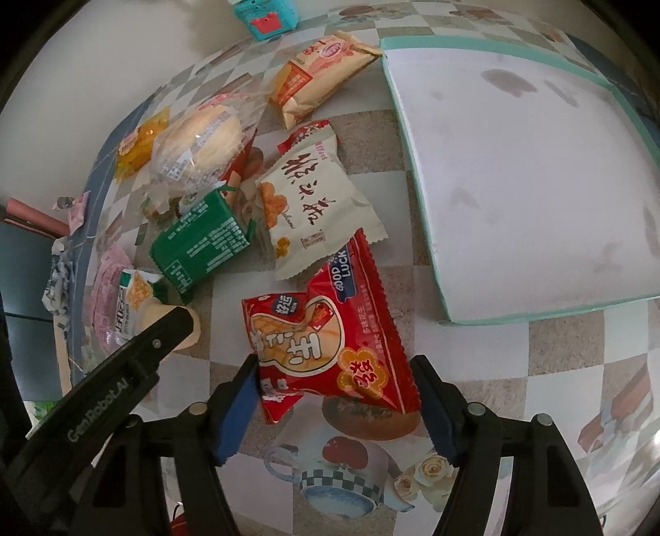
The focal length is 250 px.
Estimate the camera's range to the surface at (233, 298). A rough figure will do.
About 16 cm.

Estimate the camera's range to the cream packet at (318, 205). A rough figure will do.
About 13 cm.

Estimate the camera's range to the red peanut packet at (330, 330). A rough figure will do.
About 9 cm.

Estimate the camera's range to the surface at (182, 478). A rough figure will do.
About 4 cm.

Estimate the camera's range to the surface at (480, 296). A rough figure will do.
About 12 cm.

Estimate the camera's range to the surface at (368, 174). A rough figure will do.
About 15 cm.

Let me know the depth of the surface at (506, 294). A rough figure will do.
About 11 cm.

